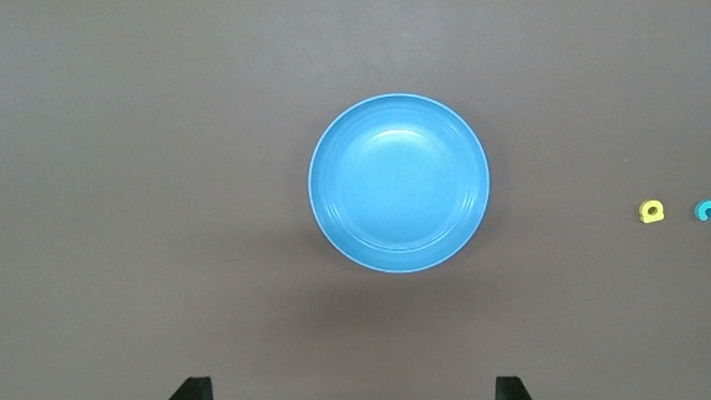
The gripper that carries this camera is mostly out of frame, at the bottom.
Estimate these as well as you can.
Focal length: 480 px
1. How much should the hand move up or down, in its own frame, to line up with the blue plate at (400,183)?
54 millimeters up.
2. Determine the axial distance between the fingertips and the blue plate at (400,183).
Roughly 383 millimeters.
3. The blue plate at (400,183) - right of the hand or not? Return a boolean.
True
